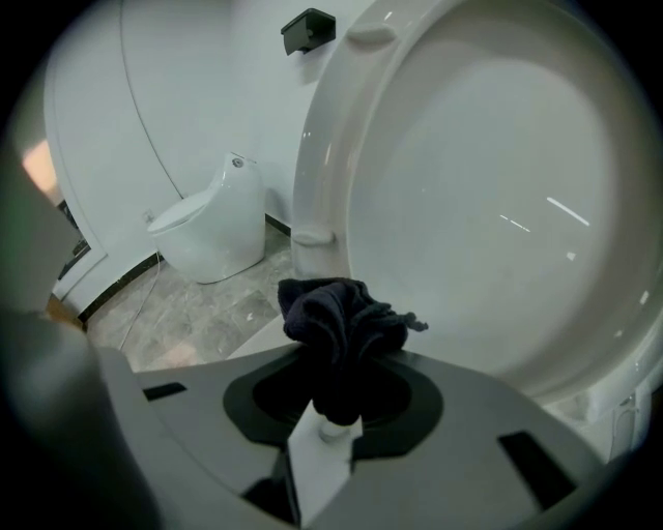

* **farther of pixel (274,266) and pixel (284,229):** pixel (284,229)
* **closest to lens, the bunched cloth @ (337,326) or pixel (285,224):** the bunched cloth @ (337,326)
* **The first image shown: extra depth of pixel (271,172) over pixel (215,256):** 0.161 metres
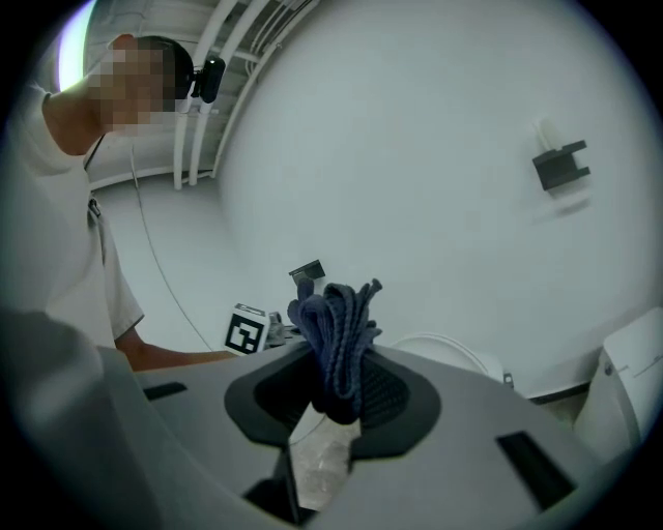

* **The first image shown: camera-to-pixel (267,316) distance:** 0.663 metres
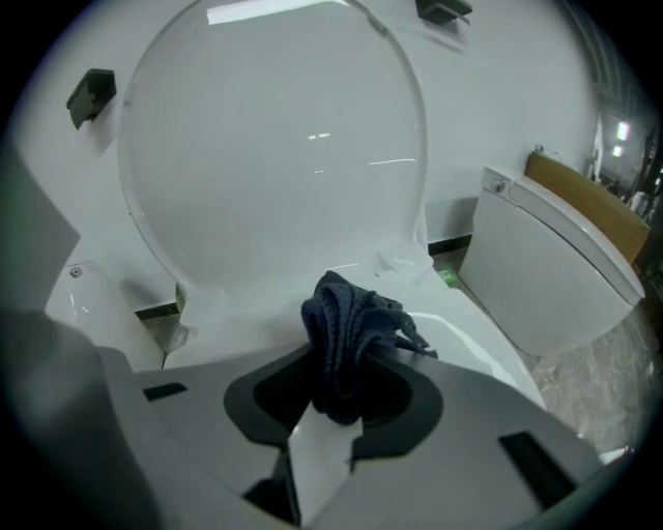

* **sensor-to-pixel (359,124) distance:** 0.120 metres
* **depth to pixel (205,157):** 0.108 metres
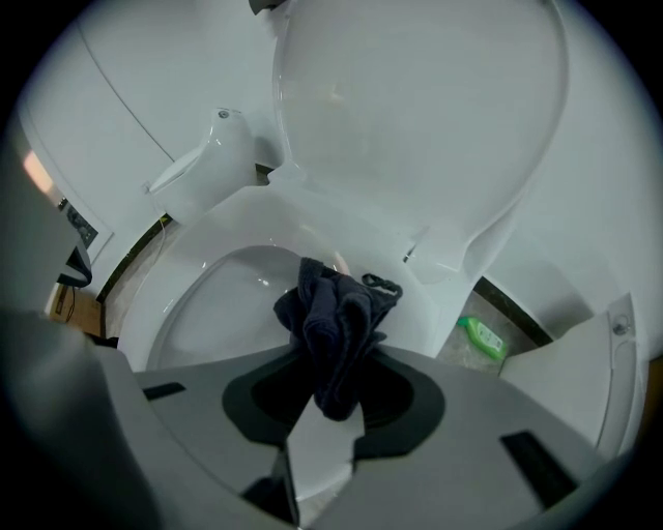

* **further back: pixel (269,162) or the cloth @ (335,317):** pixel (269,162)
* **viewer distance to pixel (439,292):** 0.148 metres
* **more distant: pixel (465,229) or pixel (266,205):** pixel (266,205)
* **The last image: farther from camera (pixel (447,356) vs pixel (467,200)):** pixel (447,356)
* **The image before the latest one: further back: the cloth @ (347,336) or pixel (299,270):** pixel (299,270)
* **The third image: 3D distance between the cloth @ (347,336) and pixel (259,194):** 0.149 metres
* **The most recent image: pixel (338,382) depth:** 0.082 metres
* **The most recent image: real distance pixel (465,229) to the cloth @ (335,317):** 0.153 metres
